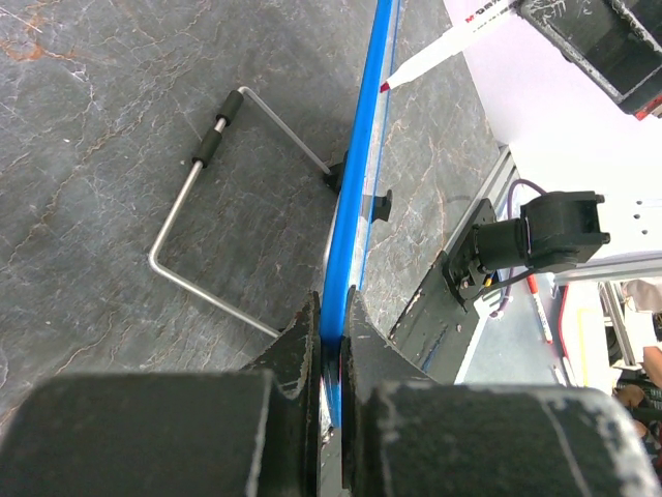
Does the point at (600, 187) appear deeper in the image than the point at (113, 231)? Yes or no?
yes
Does the point at (91, 108) appear deeper in the image than the point at (20, 285)? Yes or no?
yes
Does the point at (599, 145) appear deeper in the image than the point at (545, 197)? Yes or no?
yes
